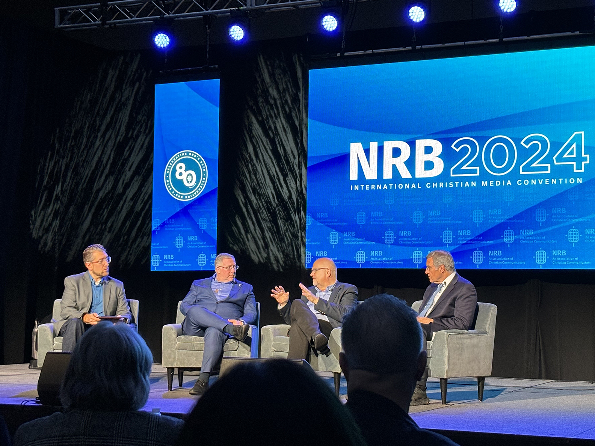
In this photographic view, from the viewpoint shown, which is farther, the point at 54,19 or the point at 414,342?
the point at 54,19

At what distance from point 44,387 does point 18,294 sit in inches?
140

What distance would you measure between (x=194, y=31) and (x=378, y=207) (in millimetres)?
2884

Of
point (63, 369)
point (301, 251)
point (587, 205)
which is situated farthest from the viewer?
point (301, 251)

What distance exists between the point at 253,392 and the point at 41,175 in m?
7.18

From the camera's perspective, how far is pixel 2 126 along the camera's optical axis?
6.70 m

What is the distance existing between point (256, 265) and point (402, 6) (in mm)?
2814

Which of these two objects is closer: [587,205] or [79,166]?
[587,205]

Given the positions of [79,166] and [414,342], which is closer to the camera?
[414,342]

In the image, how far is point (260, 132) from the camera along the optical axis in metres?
6.92

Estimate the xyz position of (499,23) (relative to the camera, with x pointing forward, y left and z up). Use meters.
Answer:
(6.06, -1.74, 1.73)

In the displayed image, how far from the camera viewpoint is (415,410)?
410 cm

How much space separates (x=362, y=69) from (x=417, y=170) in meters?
1.05

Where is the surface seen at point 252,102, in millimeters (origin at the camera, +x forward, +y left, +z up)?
(6960, 446, 1199)

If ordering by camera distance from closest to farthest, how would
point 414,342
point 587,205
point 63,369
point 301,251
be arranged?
point 414,342 → point 63,369 → point 587,205 → point 301,251

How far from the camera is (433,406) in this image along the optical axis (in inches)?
170

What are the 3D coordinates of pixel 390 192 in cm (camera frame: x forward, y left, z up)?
(611, -81, 27)

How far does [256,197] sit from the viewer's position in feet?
22.6

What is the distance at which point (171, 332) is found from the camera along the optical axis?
4996mm

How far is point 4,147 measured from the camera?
6751mm

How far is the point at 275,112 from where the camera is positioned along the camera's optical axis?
6.86 metres

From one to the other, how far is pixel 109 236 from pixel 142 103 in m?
1.44

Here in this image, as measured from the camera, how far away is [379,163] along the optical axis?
6153 millimetres
